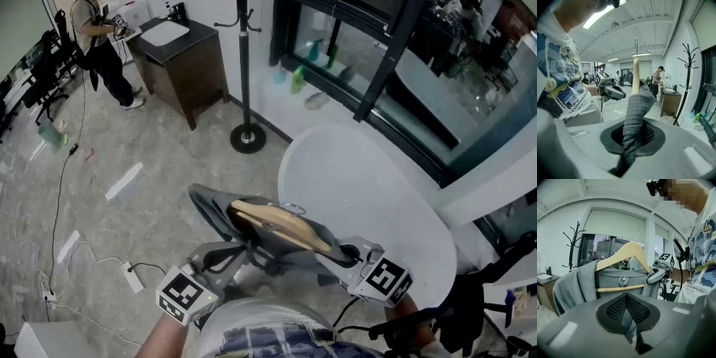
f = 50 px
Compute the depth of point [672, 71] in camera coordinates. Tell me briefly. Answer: I'd estimate 1.69 meters.
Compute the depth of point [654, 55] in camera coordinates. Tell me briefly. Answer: I'd estimate 3.61 meters.
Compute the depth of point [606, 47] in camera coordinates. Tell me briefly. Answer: I'd estimate 2.54 meters.
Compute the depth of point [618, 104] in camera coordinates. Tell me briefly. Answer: I'd estimate 2.21 meters.
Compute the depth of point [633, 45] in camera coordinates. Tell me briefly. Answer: I'd estimate 2.52 meters.
